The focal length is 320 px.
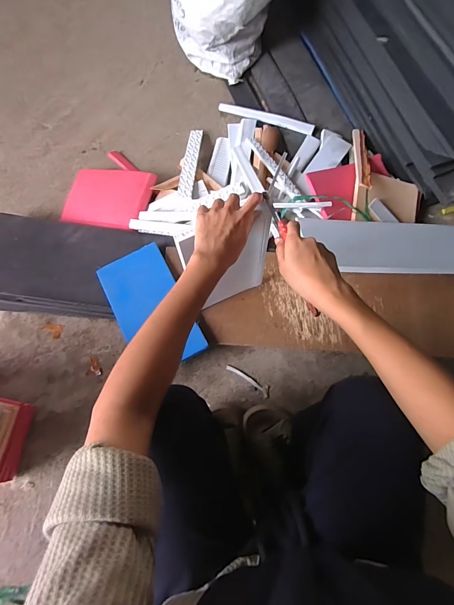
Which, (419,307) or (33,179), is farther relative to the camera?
(33,179)

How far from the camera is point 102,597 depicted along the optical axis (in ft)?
0.60

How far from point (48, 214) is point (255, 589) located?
90.8cm

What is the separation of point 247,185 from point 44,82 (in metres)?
0.77

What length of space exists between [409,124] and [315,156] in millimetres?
221

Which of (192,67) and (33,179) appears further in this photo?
(192,67)

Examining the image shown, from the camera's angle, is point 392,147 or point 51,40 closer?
point 392,147

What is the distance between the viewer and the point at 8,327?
2.550 feet

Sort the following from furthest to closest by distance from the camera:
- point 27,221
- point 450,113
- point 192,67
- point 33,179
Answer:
point 192,67
point 33,179
point 27,221
point 450,113

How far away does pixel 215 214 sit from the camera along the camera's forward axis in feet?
1.46

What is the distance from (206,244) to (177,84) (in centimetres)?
83.3

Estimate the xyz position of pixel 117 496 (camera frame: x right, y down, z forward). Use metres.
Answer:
(-0.078, 0.137, 0.229)

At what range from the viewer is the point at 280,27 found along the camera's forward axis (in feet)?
3.80

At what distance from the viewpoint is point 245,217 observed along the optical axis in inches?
17.50

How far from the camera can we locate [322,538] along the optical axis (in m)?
0.39

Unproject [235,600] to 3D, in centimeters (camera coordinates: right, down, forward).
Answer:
(1.0, 33.1, 35.9)

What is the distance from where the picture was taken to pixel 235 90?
991mm

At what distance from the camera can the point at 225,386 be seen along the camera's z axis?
0.75m

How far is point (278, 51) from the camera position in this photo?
1041 millimetres

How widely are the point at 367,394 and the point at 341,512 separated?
0.464 ft

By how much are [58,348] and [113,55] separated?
0.94 m

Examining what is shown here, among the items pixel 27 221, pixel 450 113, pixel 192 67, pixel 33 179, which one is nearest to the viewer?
pixel 450 113

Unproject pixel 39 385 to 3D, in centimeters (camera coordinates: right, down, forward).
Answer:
(-42.9, 19.0, 74.1)
